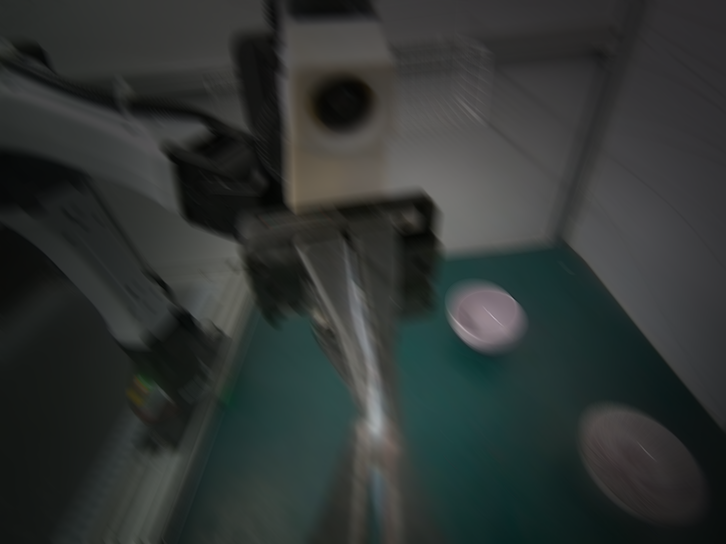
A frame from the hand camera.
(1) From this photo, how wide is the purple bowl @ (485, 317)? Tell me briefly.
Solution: About 12.3 cm, judging by the image.
